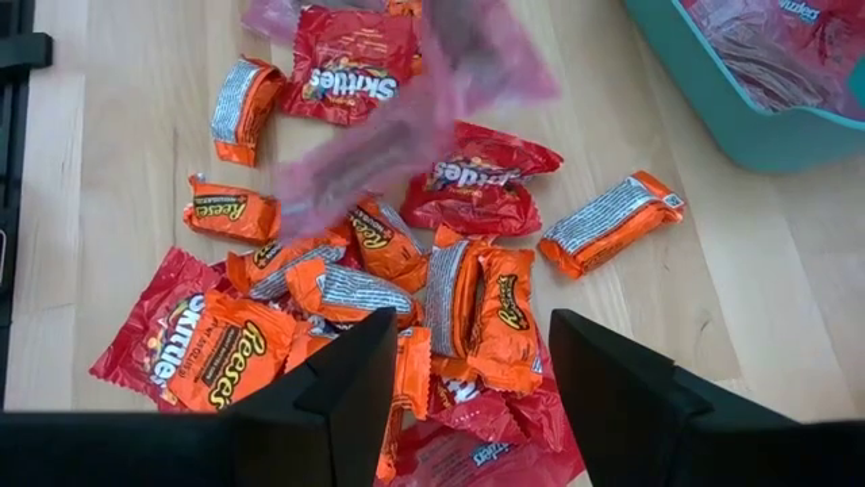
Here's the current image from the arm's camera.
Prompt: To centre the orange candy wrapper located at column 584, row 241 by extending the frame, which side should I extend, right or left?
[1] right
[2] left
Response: [1]

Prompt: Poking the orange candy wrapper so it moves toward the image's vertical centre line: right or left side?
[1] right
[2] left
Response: [1]

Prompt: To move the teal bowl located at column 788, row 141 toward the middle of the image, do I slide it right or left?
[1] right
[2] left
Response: [2]

